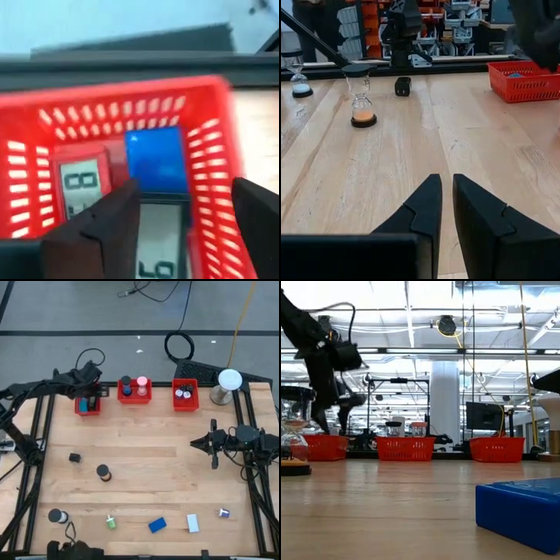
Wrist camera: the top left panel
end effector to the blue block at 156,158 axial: 38 mm.
